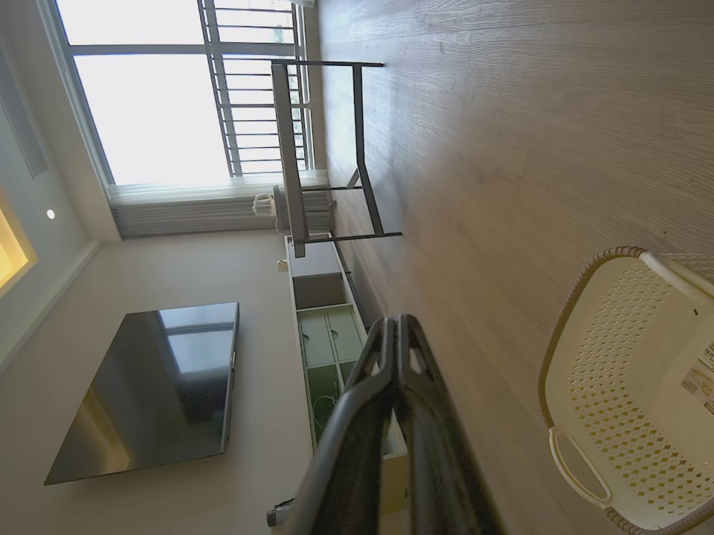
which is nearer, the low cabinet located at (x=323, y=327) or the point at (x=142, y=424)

Going with the point at (x=142, y=424).

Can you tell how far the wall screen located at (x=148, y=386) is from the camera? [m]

It's 1.804 metres away.

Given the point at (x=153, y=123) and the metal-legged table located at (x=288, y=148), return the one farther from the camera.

The point at (x=153, y=123) is farther.

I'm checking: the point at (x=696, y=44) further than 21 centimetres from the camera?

yes

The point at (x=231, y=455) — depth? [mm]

The depth is 1591 millimetres.

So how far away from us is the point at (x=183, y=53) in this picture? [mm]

Approximately 3018 millimetres.

